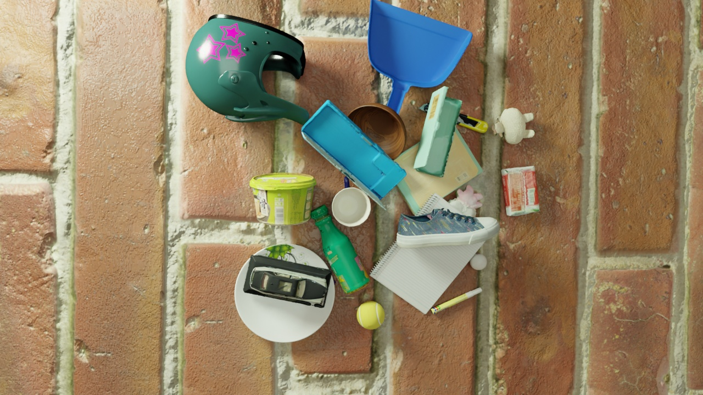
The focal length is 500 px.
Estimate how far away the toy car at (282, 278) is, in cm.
112.4
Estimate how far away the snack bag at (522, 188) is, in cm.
121.6
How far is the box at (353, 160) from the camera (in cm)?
108.2
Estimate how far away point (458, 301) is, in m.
1.21
